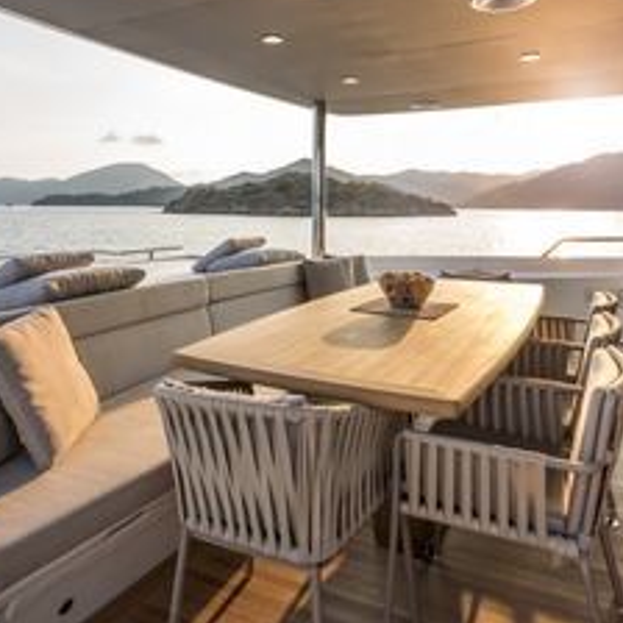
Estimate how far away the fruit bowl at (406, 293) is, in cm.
242.6
